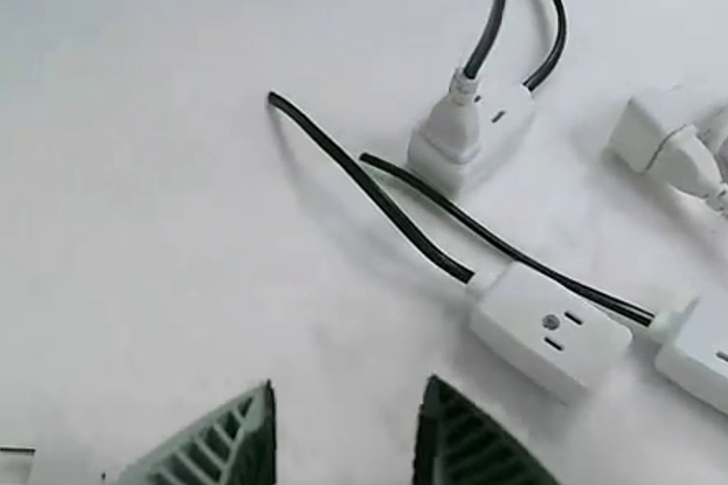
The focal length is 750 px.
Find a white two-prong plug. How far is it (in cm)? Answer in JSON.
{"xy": [458, 144], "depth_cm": 26.5}
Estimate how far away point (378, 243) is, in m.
0.264
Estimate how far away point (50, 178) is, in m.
0.281
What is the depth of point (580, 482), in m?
0.233
